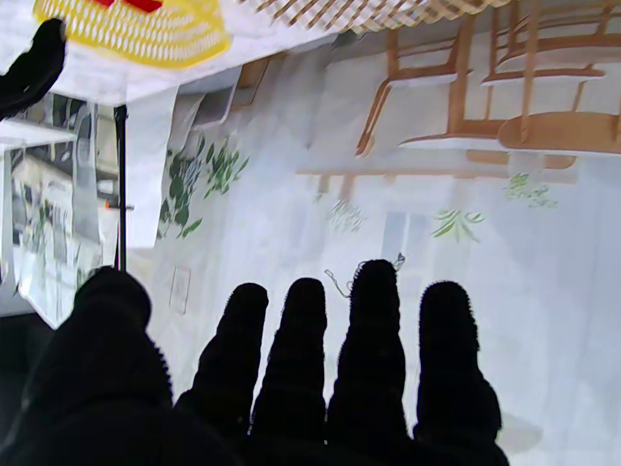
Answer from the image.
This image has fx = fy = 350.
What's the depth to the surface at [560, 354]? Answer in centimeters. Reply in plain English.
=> Relative to the camera, the surface at [560, 354] sits at a depth of 54 cm.
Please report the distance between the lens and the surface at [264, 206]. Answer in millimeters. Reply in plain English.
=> Measured from the camera, the surface at [264, 206] is 849 mm away.
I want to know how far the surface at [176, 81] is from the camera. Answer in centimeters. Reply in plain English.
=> Relative to the camera, the surface at [176, 81] sits at a depth of 69 cm.
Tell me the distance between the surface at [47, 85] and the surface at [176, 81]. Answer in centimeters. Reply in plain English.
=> The actual distance between the surface at [47, 85] and the surface at [176, 81] is close to 49 cm.
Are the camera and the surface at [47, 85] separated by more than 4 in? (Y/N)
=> Y
